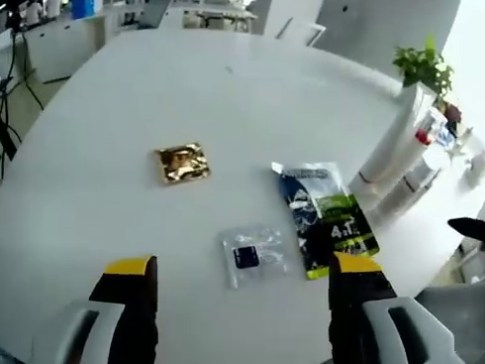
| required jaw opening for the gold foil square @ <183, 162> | 6 centimeters |
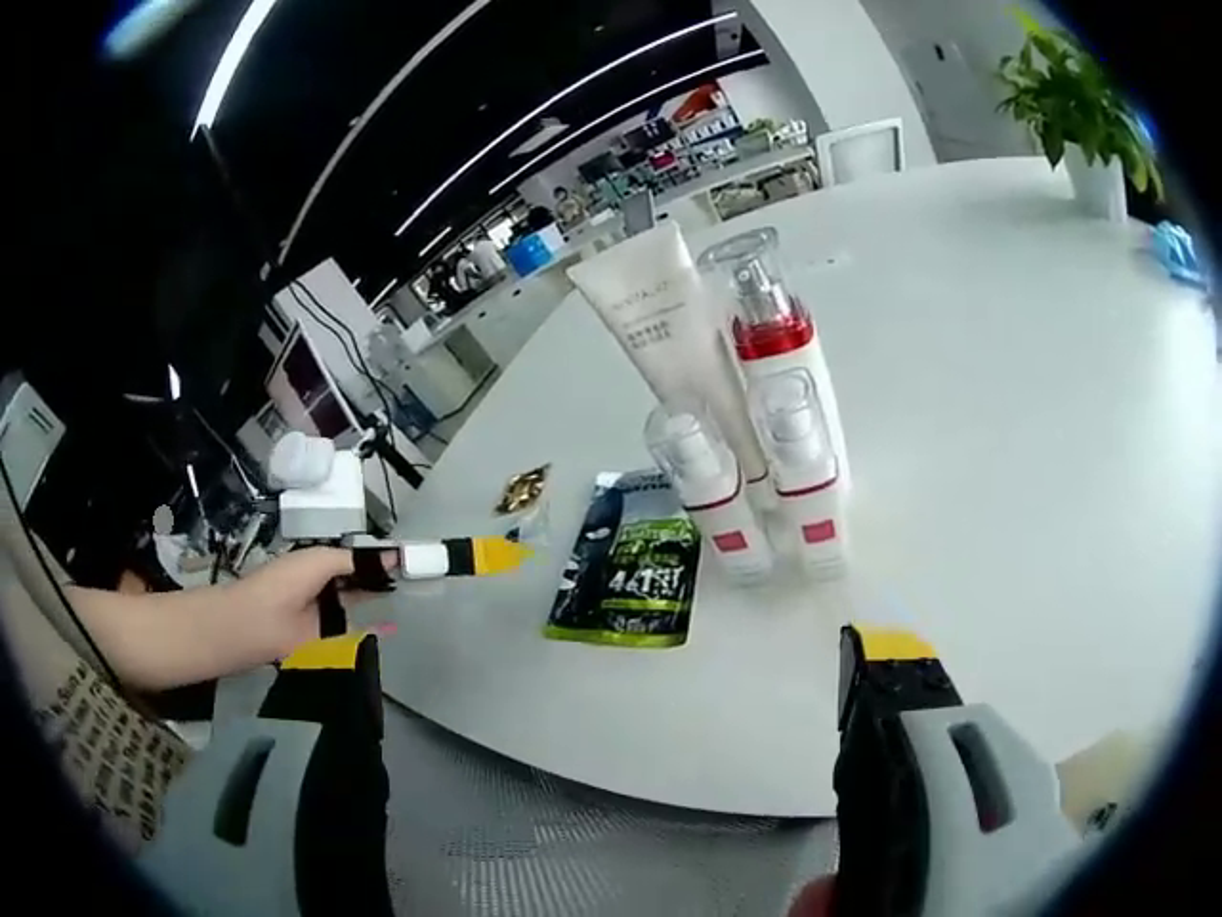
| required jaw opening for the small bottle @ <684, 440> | 3 centimeters |
